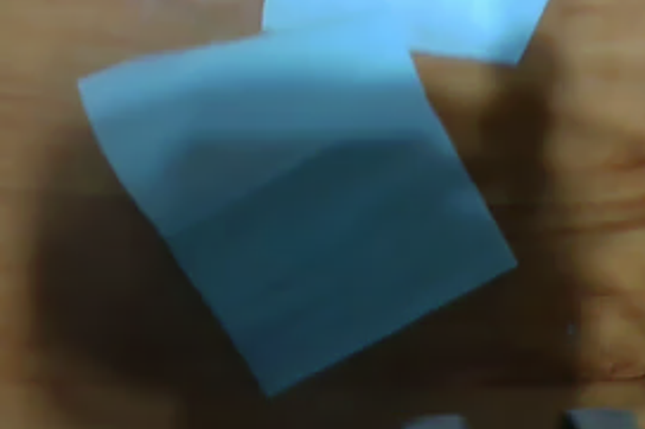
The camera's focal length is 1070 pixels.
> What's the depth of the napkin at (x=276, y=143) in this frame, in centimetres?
The camera is 41.1 cm from the napkin at (x=276, y=143).
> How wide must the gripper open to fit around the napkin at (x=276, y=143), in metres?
About 0.114 m, judging by the image.
